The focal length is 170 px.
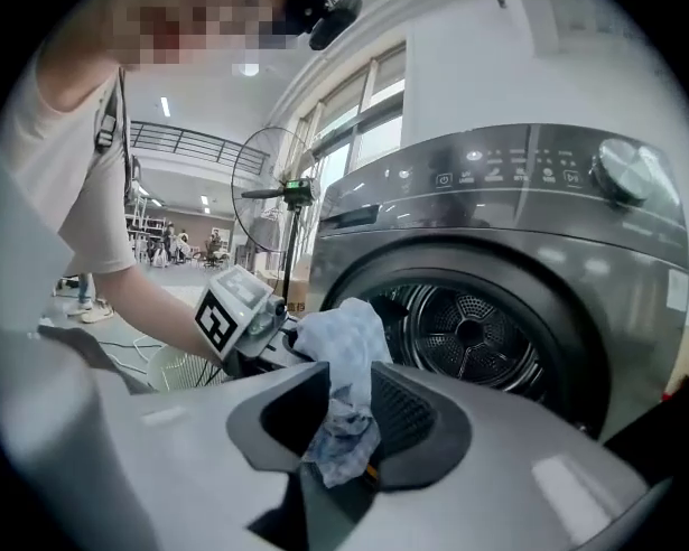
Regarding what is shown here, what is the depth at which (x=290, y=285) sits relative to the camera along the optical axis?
47.86 inches

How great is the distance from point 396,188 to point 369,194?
52 mm

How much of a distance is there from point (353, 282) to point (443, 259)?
143 millimetres

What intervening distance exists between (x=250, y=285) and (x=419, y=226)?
0.216m

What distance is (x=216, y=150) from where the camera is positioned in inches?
136.40

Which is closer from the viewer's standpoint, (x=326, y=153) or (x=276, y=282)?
(x=276, y=282)

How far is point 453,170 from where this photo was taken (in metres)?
0.153

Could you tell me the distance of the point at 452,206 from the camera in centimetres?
15.5

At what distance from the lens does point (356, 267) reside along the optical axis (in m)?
0.266

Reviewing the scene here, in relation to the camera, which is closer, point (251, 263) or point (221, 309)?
point (221, 309)

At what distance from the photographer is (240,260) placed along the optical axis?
391.2 centimetres

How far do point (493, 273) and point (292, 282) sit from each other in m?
1.211

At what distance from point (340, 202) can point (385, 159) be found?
11.8cm

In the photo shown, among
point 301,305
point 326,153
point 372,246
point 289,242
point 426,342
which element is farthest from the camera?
point 326,153

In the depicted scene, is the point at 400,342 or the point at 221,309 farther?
the point at 400,342

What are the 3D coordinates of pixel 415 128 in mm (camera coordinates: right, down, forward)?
(518, -1098, 979)

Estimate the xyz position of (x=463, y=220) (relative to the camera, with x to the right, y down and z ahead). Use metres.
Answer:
(0.118, -0.056, 0.145)

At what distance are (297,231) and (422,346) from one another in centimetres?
88.3

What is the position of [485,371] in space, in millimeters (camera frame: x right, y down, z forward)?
(486, 327, 431)

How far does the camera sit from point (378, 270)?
24.0cm

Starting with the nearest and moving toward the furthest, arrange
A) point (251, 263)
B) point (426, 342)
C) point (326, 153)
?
1. point (426, 342)
2. point (326, 153)
3. point (251, 263)

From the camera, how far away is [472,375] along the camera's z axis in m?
0.463

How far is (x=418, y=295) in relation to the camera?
62.4 centimetres
